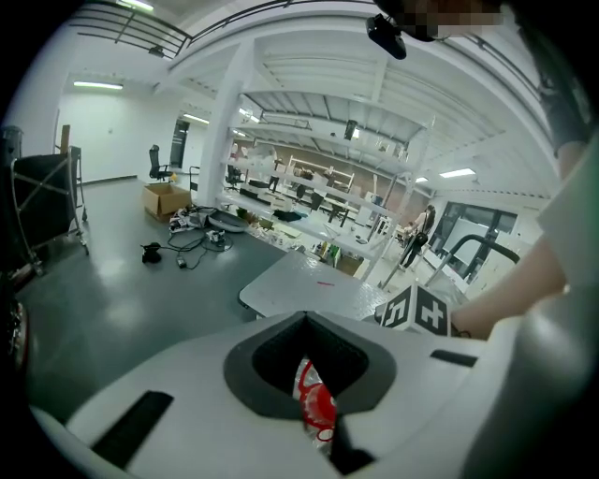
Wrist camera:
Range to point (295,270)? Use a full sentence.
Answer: From where the picture was taken, point (295,270) is about 90.2 cm away.
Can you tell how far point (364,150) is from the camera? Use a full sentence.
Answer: Point (364,150) lies at roughly 95.4 cm from the camera.
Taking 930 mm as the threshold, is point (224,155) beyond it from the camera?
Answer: Yes
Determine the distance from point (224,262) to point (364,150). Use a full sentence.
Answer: The 3D distance between point (224,262) and point (364,150) comes to 141.6 cm.
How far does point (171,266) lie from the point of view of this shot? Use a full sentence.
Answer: The distance from the camera to point (171,266) is 77.2 cm.
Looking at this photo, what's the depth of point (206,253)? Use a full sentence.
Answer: Seen from the camera, point (206,253) lies at a depth of 102.6 cm.
